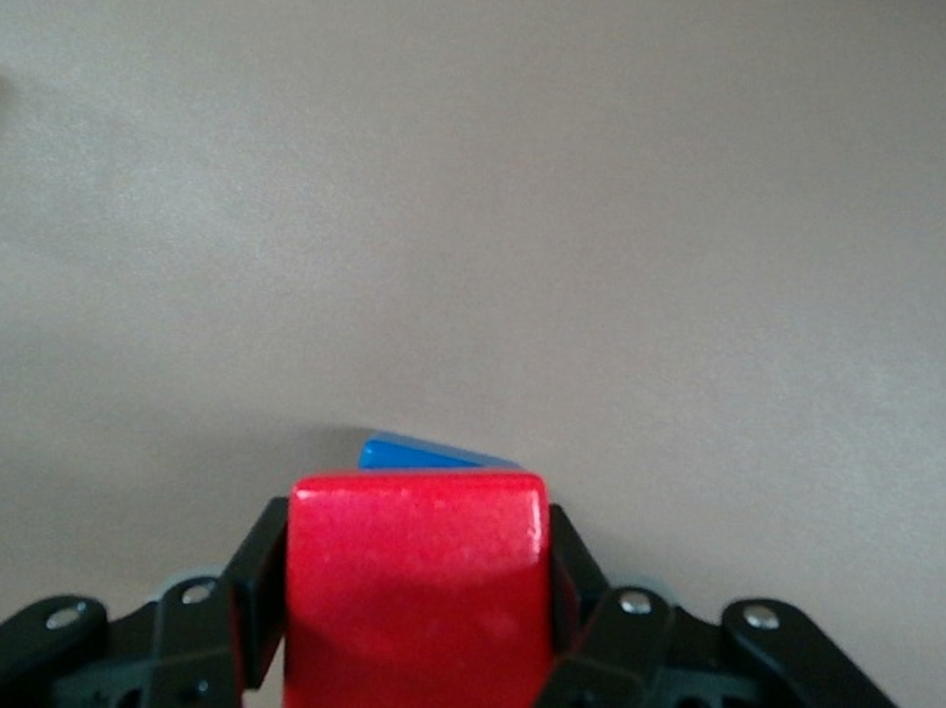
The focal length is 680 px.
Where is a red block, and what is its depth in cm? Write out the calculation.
Pixel: (416, 567)
Opposite edges: (287, 589), (548, 589)
Apparent size = 548 - 287 = 261 px
Physical size: about 4.9 cm
Distance = focal length * physical size / apparent size = 680 * 4.9 / 261 = 12.8 cm
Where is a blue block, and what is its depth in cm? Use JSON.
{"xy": [388, 450], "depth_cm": 18.3}
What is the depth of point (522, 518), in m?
0.130
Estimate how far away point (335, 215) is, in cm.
23.4
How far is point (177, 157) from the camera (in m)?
0.232
